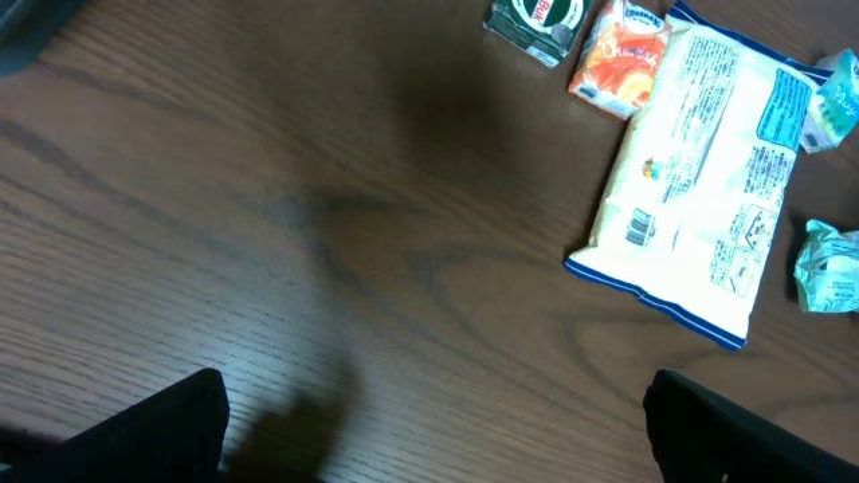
Prompt: remaining end effector advance to the white bag at pixel column 675, row 250?
[1] 191 millimeters
[2] 135 millimeters
Response: [1] 191 millimeters

Prompt: How far am I from the packet at pixel column 624, row 46, measured at the fingertips?
[1] 179 millimeters
[2] 498 millimeters
[3] 107 millimeters
[4] 299 millimeters
Response: [4] 299 millimeters

Prompt: After a 260 millimeters push forward along its pointing axis, is the end effector still shy of the barcode at pixel column 642, row 220?
[1] No
[2] Yes
Response: [1] No

Prompt: so is the barcode at pixel column 642, row 220 left of the tool tip or what
[1] No
[2] Yes
Response: [1] No

Prompt: Is the target, the white bag at pixel column 675, row 250, left or right of where the fingers are?
[1] left
[2] right
Response: [2] right

